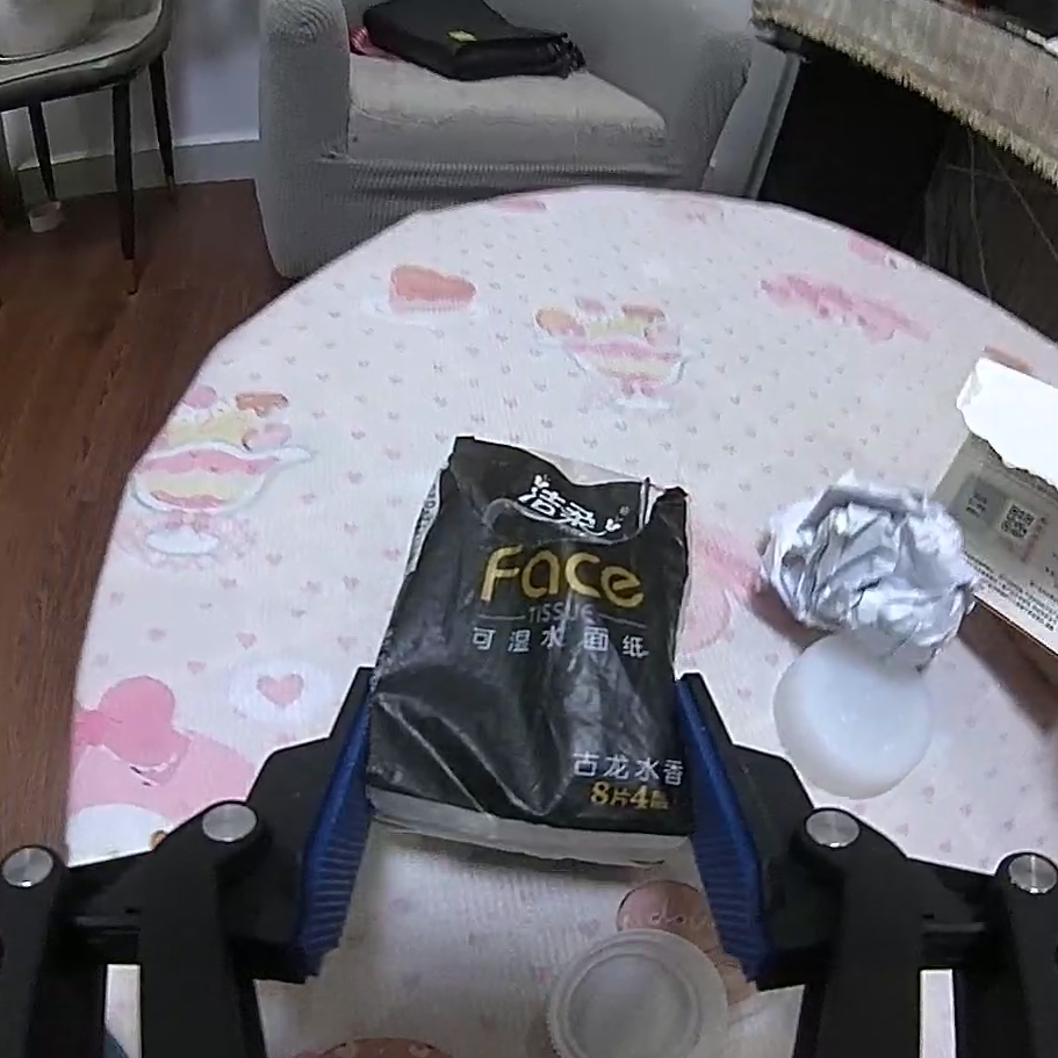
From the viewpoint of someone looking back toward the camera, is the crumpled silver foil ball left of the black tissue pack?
yes
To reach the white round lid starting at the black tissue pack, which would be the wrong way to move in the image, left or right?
left
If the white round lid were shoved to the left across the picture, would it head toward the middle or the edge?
the middle
